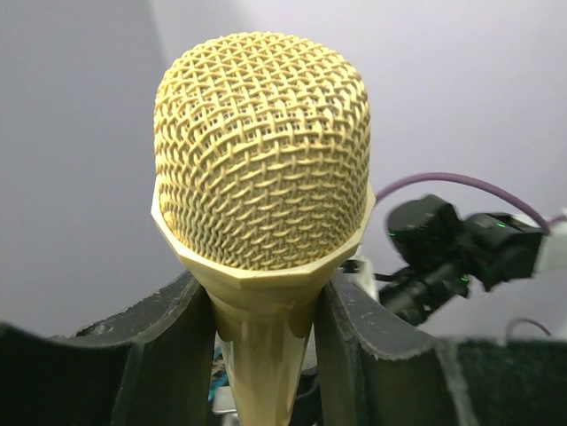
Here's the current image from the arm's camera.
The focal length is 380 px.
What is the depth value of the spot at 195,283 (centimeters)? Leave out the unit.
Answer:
10.7
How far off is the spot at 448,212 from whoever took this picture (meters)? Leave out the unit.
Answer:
0.390
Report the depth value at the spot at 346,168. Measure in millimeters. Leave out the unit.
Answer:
78
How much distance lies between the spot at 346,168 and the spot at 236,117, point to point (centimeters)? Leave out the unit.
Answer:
2.4
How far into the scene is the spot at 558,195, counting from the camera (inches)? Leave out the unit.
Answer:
27.3
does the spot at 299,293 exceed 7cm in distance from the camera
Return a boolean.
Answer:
true
